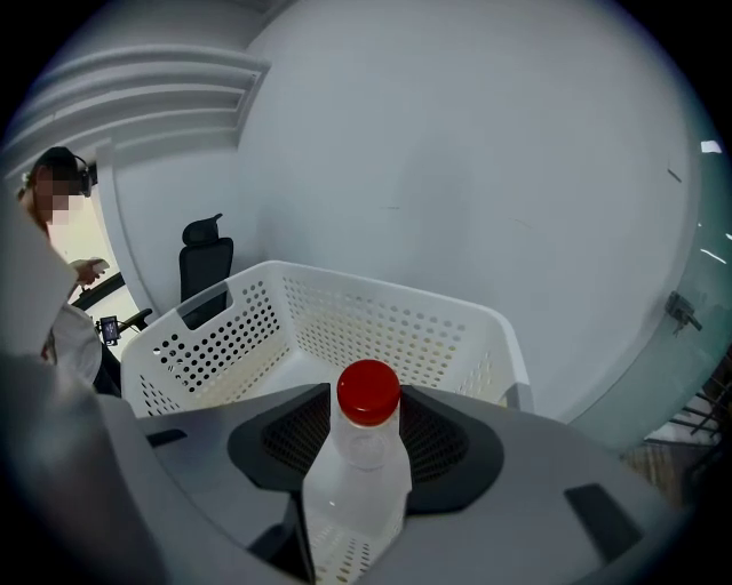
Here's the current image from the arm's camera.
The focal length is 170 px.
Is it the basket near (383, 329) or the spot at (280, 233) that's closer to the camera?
the basket near (383, 329)
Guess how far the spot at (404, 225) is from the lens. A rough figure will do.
approximately 61 centimetres
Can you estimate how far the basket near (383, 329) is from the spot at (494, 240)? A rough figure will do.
approximately 52 centimetres
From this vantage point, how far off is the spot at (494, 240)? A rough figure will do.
approximately 47 centimetres
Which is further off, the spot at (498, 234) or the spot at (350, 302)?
the spot at (498, 234)
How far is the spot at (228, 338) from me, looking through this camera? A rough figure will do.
approximately 23 centimetres
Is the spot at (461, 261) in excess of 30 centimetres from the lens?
yes
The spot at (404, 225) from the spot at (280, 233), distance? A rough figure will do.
approximately 81 centimetres
